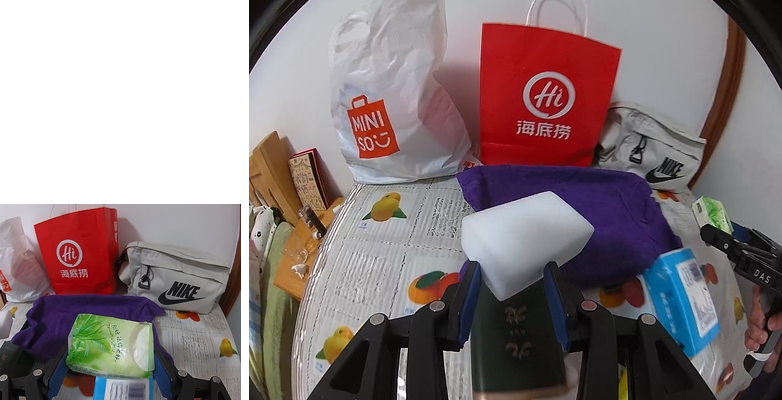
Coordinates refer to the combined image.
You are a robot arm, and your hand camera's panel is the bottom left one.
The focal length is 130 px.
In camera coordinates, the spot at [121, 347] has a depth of 4 in.
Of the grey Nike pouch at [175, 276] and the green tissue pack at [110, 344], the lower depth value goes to the green tissue pack.
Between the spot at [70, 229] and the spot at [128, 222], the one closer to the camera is the spot at [70, 229].
